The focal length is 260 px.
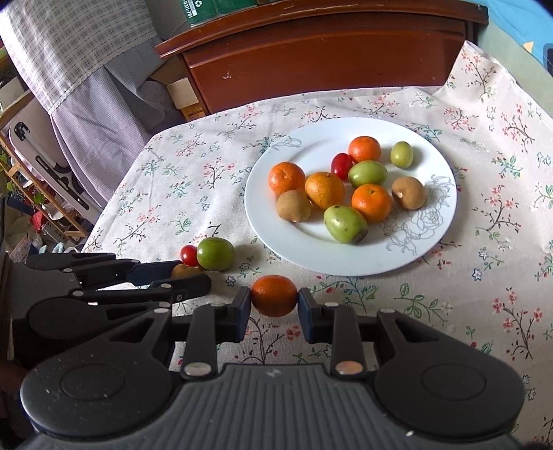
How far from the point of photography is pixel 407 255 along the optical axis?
171 millimetres

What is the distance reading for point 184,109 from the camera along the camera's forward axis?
0.558m

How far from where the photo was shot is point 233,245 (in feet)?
0.785

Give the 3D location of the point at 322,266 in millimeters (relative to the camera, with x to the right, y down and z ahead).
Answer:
(37, 25, 187)

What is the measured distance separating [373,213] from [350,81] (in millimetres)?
250

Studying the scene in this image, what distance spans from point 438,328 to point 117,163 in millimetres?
724

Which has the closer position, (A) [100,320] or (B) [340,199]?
(A) [100,320]

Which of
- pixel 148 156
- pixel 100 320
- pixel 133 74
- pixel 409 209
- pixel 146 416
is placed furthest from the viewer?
pixel 133 74

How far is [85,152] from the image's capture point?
52.6 centimetres

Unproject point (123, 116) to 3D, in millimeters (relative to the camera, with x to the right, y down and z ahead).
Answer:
(-347, -271, 483)

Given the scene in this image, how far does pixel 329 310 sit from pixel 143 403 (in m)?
0.078

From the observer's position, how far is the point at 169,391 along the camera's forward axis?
0.152 ft

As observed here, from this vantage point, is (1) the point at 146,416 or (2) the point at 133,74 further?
(2) the point at 133,74

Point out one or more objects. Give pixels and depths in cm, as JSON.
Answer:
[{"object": "white plate", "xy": [397, 247], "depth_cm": 17.9}, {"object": "red cherry tomato", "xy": [189, 255], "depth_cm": 22.3}, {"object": "green fruit", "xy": [215, 254], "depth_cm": 21.2}]

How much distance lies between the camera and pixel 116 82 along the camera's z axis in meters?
0.438

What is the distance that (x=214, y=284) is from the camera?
0.218 meters

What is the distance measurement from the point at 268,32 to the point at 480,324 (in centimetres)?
40.2

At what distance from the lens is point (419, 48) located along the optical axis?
24.2cm
